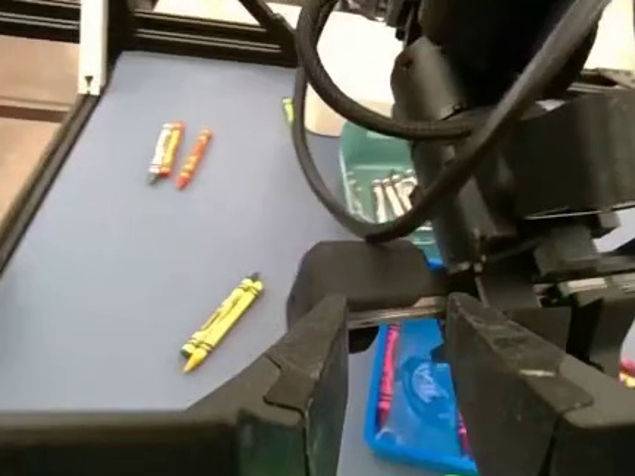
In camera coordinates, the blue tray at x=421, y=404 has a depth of 34.6 cm.
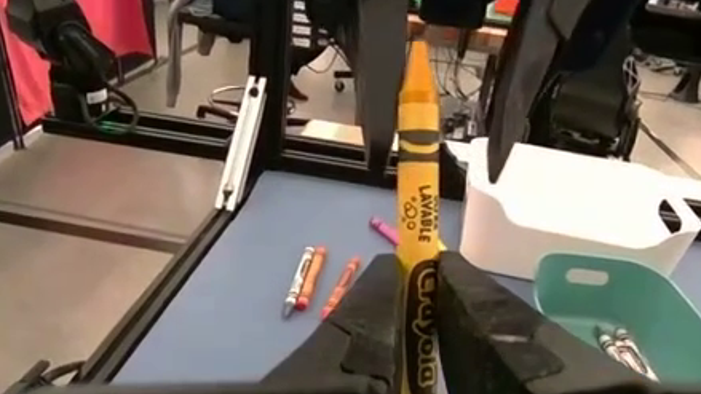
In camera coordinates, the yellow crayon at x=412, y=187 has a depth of 10.0 cm.
